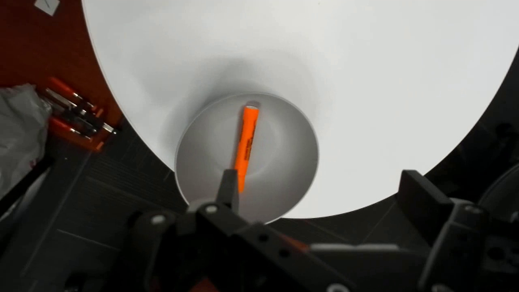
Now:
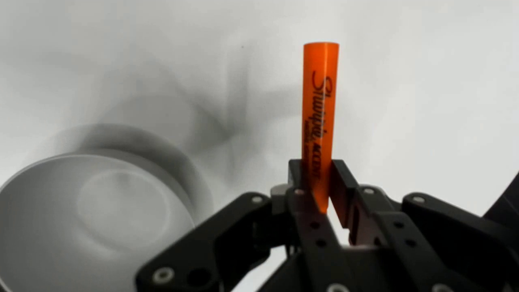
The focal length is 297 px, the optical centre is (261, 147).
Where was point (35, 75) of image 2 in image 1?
[172, 47]
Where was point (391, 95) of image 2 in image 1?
[423, 23]
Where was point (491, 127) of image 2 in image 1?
[492, 37]
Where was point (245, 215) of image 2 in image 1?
on the gripper
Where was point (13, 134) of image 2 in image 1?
[159, 97]
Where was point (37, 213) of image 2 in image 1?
[193, 153]
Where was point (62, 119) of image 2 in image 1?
[193, 79]
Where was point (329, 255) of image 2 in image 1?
on the gripper
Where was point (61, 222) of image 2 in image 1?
[203, 160]
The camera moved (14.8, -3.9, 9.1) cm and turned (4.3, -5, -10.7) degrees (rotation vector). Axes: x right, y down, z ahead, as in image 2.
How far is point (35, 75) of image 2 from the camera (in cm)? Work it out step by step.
In image 1: (172, 47)
Lens distortion: small
Without the rotation = (172, 47) rotated by (-4.3, 5, 10.7) degrees = (218, 61)
Parallax in x = 218 - 35 = 183 px
Pixels from centre = 218 - 261 = -43 px
Depth = (focal length * move right - pixels from centre * move ahead) / parallax = (297 * 14.8 - (-43) * 9.1) / 183 = (4395.6 - (-391.3)) / 183 = 4786.9 / 183 = 26.2 cm
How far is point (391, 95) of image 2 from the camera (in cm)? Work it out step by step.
In image 1: (423, 23)
Lens distortion: small
Without the rotation = (423, 23) rotated by (-4.3, 5, 10.7) degrees = (473, 77)
Parallax in x = 473 - 391 = 82 px
Pixels from centre = 473 - 261 = 212 px
Depth = (focal length * move right - pixels from centre * move ahead) / parallax = (297 * 14.8 - 212 * 9.1) / 82 = (4395.6 - 1929.2) / 82 = 2466.4 / 82 = 30.1 cm
